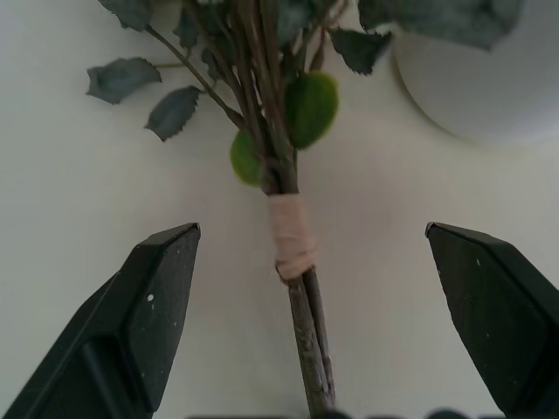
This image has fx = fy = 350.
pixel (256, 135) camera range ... 13.4 cm
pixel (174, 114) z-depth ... 15.8 cm
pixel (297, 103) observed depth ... 13.5 cm
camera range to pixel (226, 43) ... 13.5 cm
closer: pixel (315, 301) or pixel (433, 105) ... Pixel (315, 301)
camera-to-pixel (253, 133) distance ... 13.6 cm
